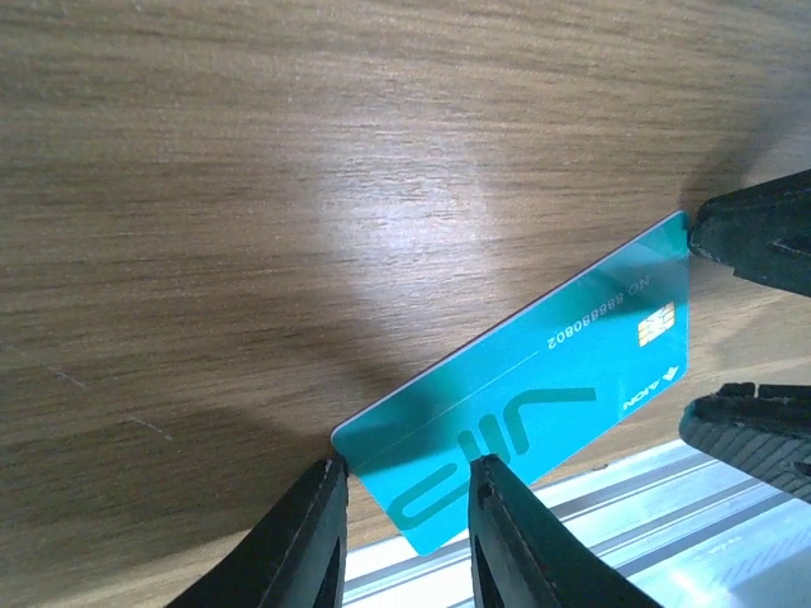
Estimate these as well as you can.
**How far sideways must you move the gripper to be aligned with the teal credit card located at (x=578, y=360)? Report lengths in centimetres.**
3.8 centimetres right

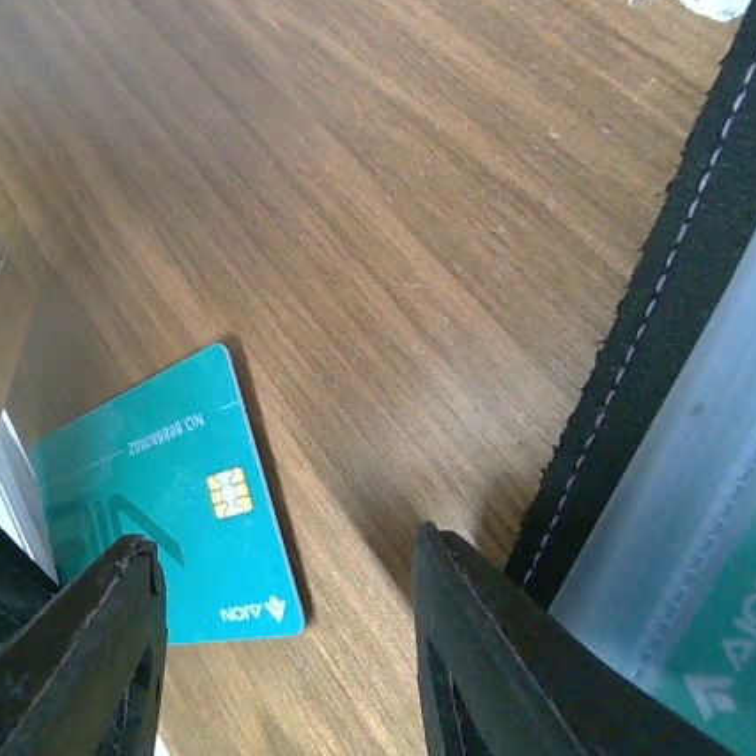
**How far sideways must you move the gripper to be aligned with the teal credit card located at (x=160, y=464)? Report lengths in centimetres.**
2.7 centimetres left

